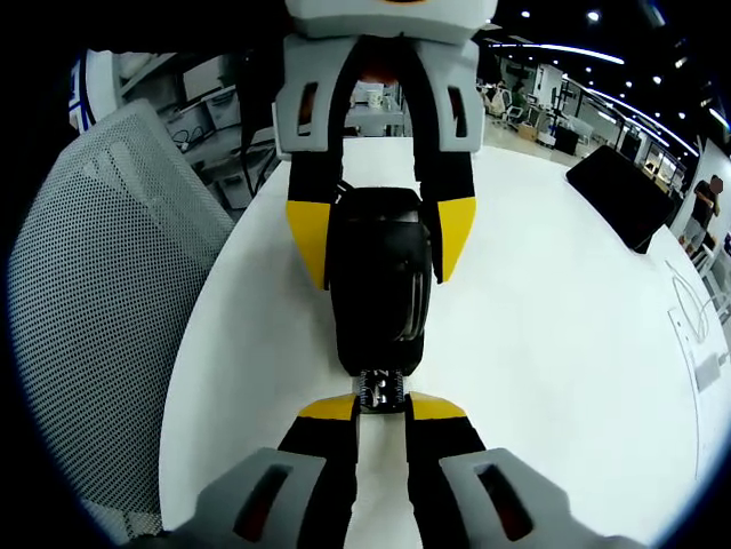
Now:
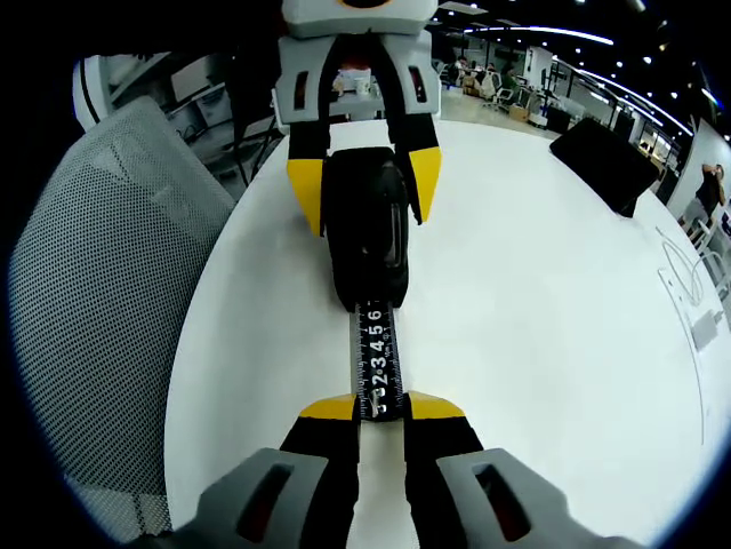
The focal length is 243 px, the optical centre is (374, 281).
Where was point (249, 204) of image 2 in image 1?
[250, 223]
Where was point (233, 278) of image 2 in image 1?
[229, 310]
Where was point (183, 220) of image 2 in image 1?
[179, 237]
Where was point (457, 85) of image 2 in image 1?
hidden
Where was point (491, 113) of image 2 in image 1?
[500, 131]
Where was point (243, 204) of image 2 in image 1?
[244, 222]
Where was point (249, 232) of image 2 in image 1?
[249, 257]
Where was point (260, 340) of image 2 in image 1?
[258, 386]
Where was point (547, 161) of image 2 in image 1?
[563, 191]
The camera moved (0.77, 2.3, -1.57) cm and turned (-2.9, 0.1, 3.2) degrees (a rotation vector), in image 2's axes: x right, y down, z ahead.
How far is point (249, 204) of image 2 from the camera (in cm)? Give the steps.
Same point in image 1: (250, 223)
Lens distortion: too large to triangulate
Estimated depth ≈ 24.8 cm
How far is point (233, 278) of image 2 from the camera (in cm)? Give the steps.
Same point in image 1: (229, 310)
Lens distortion: too large to triangulate
Estimated depth ≈ 18.0 cm
